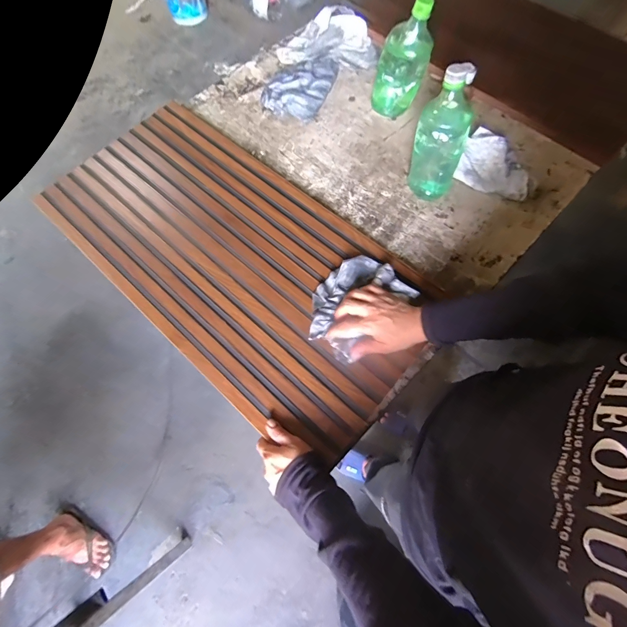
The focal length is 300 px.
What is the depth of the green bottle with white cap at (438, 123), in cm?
52.7
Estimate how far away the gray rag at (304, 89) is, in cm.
71.0
